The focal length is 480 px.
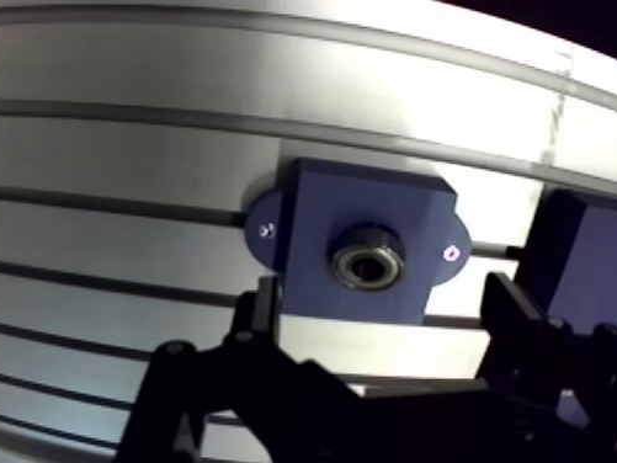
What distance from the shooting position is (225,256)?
9.83 inches

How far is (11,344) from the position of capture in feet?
0.895

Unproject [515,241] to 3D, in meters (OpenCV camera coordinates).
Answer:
(0.118, 0.006, 0.251)

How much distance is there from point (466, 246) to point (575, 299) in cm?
9.6

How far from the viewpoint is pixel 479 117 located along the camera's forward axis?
8.73 inches

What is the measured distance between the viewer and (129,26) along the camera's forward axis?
197mm

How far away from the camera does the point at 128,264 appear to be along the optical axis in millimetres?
249

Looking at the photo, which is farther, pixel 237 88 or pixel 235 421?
pixel 235 421

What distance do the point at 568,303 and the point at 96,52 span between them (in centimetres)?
30.5

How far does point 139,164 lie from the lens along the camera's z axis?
0.742ft

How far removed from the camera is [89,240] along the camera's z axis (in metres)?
0.243

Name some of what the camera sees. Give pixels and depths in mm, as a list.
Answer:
- metal bearing (368,261): 222 mm
- dark blue housing (323,209): 214 mm

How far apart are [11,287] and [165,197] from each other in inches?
5.00

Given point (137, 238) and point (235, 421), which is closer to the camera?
point (137, 238)

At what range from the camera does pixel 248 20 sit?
205 mm

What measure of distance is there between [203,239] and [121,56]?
0.104 meters

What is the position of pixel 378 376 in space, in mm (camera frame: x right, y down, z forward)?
(45, 92, 291)

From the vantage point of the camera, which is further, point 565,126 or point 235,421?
point 235,421
